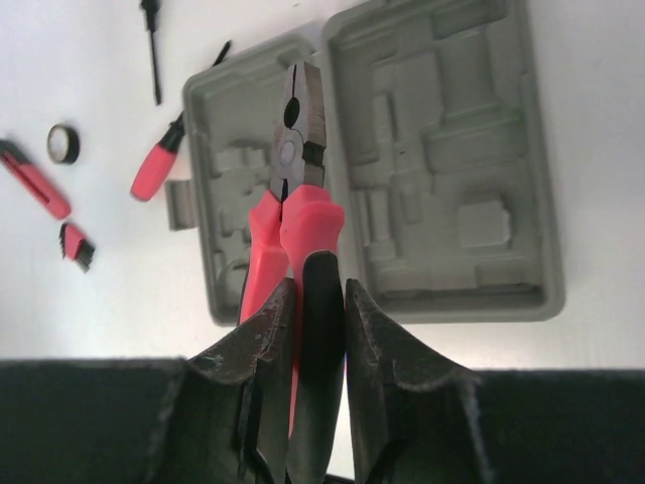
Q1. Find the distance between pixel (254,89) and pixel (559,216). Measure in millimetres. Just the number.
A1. 233

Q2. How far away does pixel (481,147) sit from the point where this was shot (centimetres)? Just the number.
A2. 23.1

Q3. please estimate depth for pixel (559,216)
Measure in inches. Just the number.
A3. 8.7

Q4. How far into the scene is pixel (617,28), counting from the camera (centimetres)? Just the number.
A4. 20.4

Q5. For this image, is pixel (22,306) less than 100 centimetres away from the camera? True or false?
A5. true

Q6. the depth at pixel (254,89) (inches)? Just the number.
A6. 12.1

